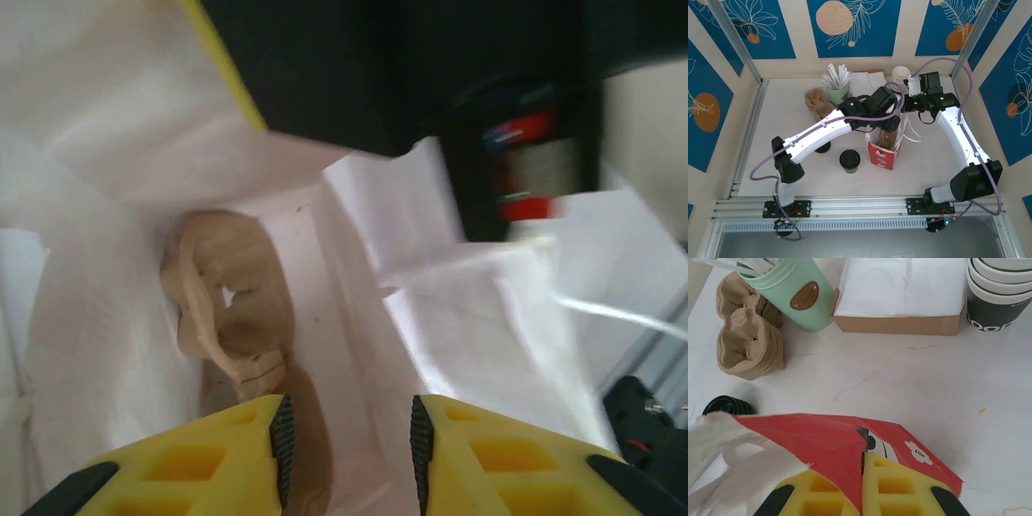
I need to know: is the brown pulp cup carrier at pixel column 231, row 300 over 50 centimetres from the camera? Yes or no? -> No.
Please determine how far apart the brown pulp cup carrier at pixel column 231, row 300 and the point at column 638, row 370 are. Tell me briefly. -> The distance is about 40.6 centimetres.
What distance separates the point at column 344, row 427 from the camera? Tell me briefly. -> Looks like 34.4 centimetres.
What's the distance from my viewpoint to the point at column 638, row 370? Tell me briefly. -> 42.4 centimetres or so.
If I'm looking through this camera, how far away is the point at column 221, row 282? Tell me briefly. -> It's 33.1 centimetres away.
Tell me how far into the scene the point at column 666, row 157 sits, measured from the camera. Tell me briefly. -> Depth: 47.9 centimetres.
